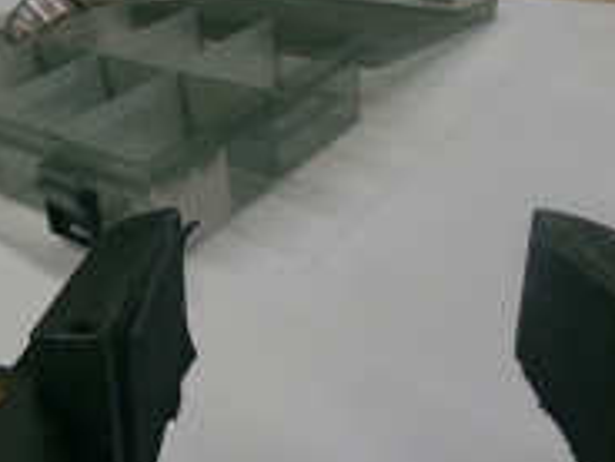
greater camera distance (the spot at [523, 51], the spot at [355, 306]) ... The spot at [523, 51].
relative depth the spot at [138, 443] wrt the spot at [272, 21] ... -253 mm.
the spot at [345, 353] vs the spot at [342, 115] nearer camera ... The spot at [345, 353].
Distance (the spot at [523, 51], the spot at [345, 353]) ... 227 mm.
